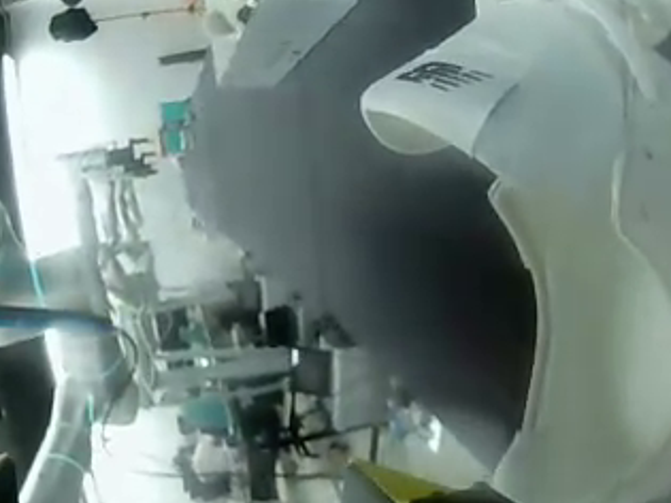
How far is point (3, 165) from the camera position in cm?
348.5

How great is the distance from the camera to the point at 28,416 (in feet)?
11.80

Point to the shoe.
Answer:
(627, 190)

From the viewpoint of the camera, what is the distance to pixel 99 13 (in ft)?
12.59

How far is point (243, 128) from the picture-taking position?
106.9 cm

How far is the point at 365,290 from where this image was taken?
0.54 meters

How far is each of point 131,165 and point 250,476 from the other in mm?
1577

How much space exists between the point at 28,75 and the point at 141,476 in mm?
4510

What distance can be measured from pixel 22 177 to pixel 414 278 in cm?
462.2

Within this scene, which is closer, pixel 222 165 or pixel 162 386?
pixel 222 165

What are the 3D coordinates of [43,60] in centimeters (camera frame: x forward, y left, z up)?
(368.5, 283.0, 213.5)

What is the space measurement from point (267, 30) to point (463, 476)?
1680 mm

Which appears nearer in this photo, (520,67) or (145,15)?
(520,67)

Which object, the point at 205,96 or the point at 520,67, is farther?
the point at 205,96

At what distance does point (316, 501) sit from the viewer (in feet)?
11.49

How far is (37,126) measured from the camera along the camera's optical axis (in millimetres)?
3715

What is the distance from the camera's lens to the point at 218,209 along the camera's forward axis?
1766 millimetres

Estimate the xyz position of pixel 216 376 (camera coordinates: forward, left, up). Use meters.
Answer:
(2.119, 0.581, -0.621)
